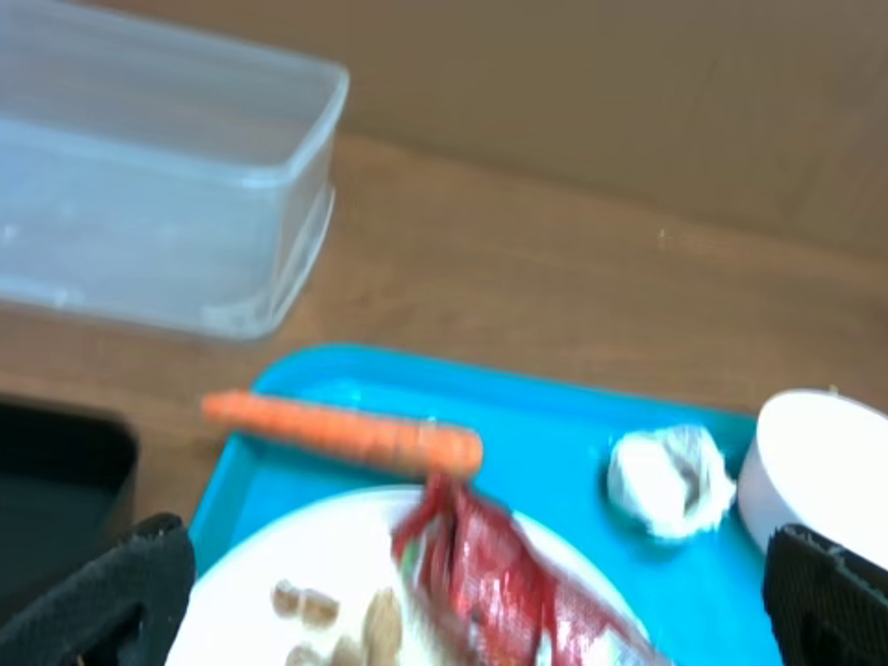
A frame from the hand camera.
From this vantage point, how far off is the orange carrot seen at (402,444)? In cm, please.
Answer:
27.0 cm
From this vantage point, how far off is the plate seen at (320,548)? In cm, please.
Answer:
24.2 cm
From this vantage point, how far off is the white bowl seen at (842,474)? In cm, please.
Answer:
32.0 cm
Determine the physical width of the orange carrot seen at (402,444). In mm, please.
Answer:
20 mm
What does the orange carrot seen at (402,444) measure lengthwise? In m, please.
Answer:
0.125 m
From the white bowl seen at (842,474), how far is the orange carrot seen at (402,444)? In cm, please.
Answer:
23.6 cm
